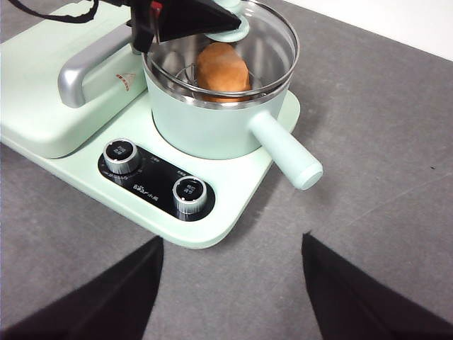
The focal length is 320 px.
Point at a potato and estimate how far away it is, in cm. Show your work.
Location: (221, 68)
Edges: (197, 68), (246, 66)
Span in the image = √((246 − 197)² + (68 − 66)²) = 49 px
Actual span ≈ 5.2 cm
Depth = focal length × actual span ÷ span in the image = 320 × 5.2 ÷ 49 = 34.0 cm
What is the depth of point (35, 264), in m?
0.329
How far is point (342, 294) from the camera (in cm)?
8.5
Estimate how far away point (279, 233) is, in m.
0.375
